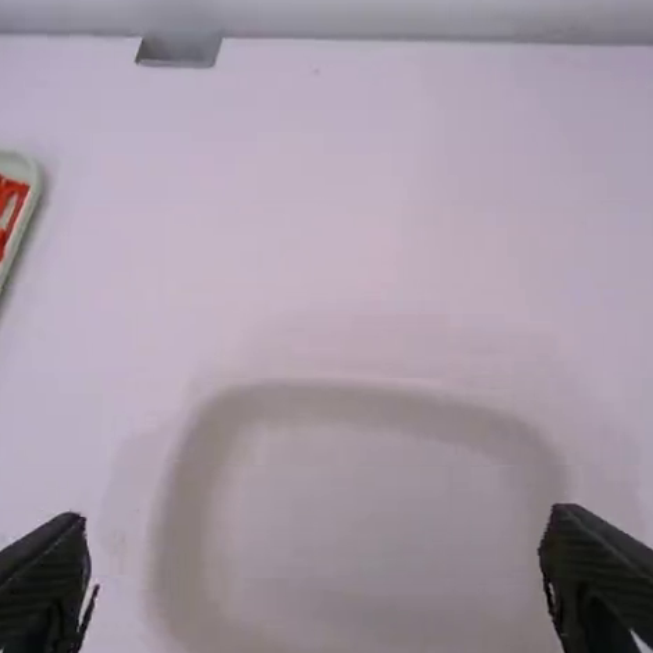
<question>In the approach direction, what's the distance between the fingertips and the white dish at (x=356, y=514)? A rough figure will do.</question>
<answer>roughly 0.14 meters</answer>
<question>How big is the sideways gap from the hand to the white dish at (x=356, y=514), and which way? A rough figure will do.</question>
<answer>right by 0.02 meters</answer>
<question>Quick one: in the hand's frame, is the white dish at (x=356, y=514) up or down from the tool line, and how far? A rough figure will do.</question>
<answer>down by 0.13 meters</answer>
